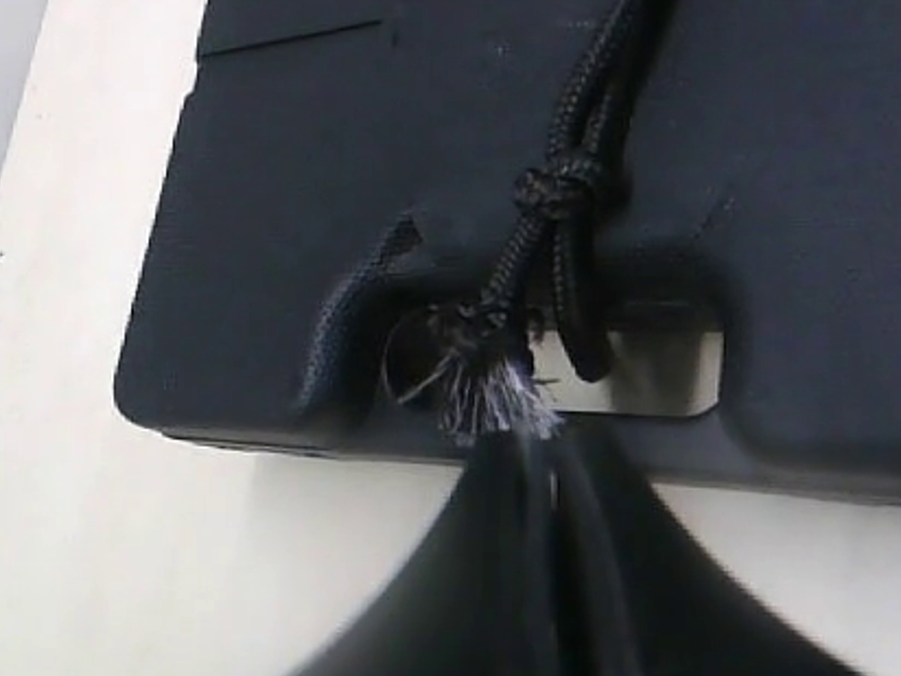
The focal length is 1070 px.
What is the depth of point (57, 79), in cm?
50.2
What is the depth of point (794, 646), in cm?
7.2
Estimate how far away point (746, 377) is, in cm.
20.5
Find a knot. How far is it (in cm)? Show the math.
Position in the image: (558, 189)
Edge pixels: (519, 207), (607, 168)
Apparent size = sqrt((607 - 519)^2 + (207 - 168)^2) = 96 px
Real size ≈ 2.0 cm
Distance from the camera = focal length * real size / apparent size = 1070 * 2.0 / 96 = 22.3 cm
